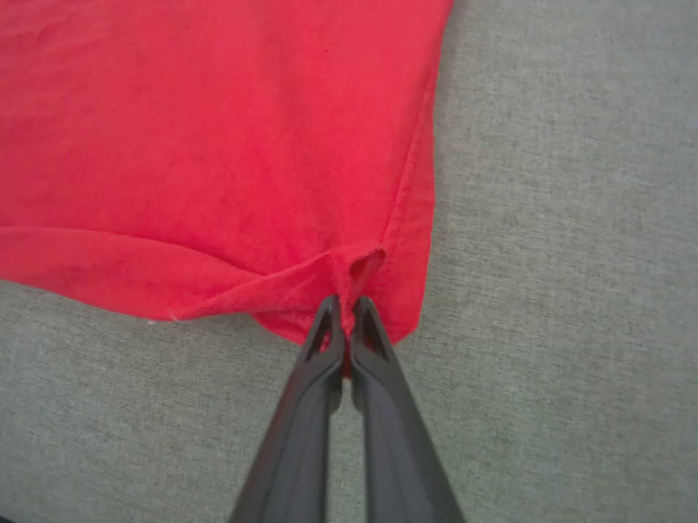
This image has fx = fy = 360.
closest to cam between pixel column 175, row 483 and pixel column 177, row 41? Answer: pixel column 175, row 483
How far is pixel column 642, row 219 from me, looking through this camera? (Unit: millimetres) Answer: 155 millimetres
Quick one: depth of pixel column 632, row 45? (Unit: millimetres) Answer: 193 millimetres
